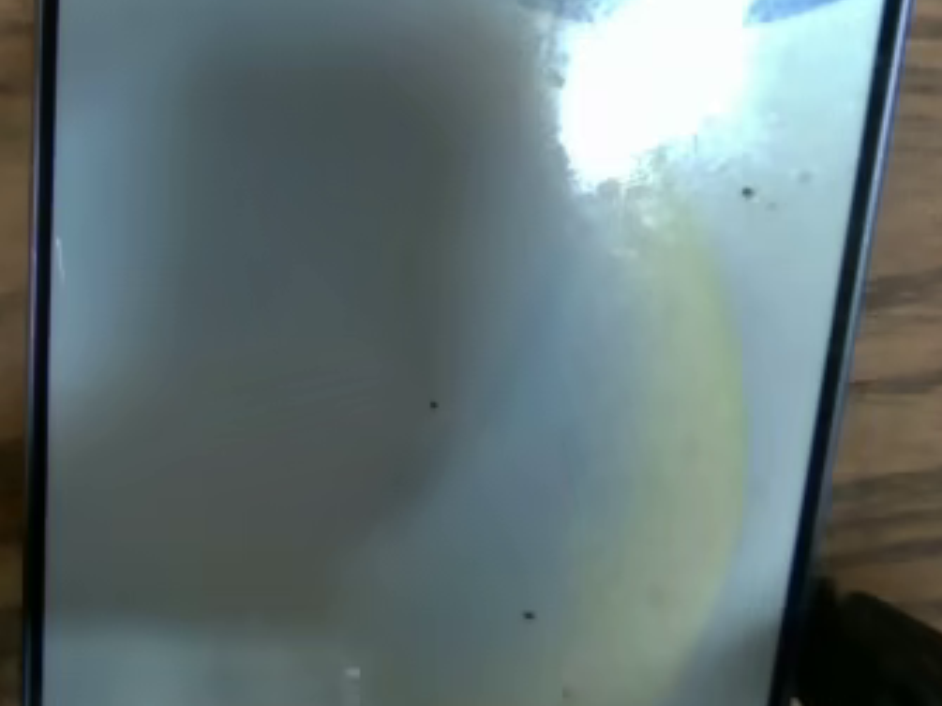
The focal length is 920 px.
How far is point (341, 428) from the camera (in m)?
0.087
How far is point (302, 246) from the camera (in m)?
0.084
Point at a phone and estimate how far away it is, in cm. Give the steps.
Pixel: (473, 37)
Edge pixels: (32, 303), (856, 303)
Size in the image = 856 - 32 = 824 px
Real size: about 7.9 cm
Distance from the camera = focal length * real size / size in the image = 920 * 7.9 / 824 = 8.8 cm
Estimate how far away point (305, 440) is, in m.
0.087
